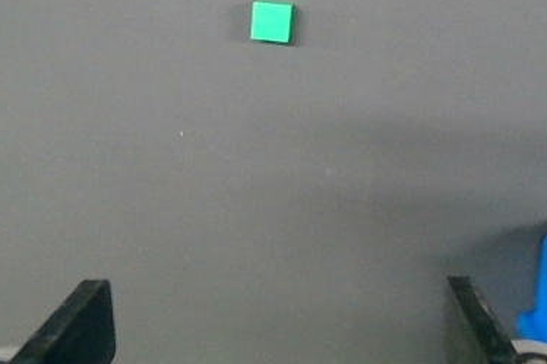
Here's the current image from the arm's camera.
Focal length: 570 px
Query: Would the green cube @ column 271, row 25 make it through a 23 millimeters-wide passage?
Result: Nope
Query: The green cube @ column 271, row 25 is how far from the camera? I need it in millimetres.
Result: 537 millimeters
